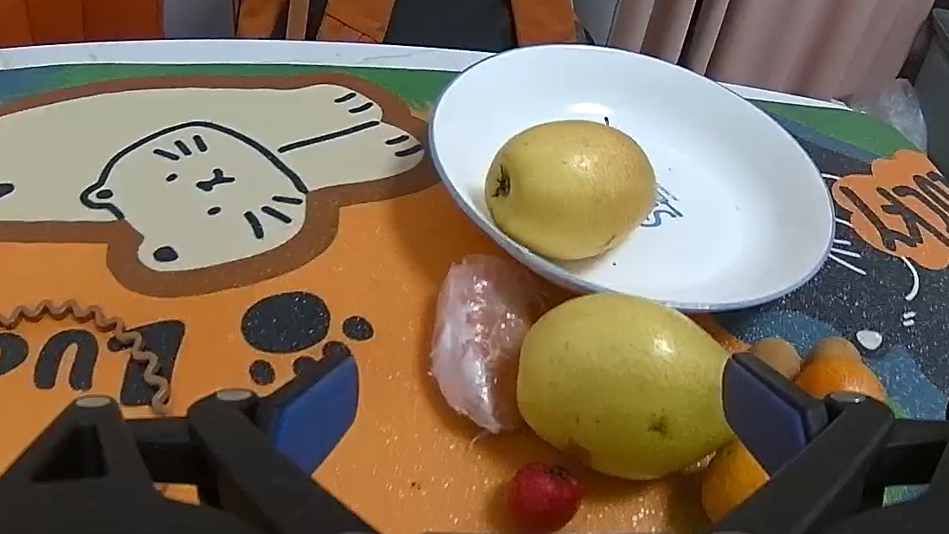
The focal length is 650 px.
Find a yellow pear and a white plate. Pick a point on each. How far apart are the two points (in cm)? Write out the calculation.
Yellow pear: pixel (570, 190), depth ~ 25.8 cm
White plate: pixel (750, 229), depth ~ 33.4 cm
Gap across the image ~ 10.2 cm
Depth gap = 33.4 - 25.8 = 7.6 cm
Distance = sqrt(gap across the image**2 + depth gap**2) = sqrt(10.2**2 + 7.6**2) = 12.7 cm
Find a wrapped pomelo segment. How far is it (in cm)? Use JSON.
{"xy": [477, 341], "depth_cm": 23.2}
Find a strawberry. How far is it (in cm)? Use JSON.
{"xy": [544, 495], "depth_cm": 19.3}
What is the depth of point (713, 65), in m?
1.738
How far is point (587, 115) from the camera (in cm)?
37.8
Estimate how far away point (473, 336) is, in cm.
23.4
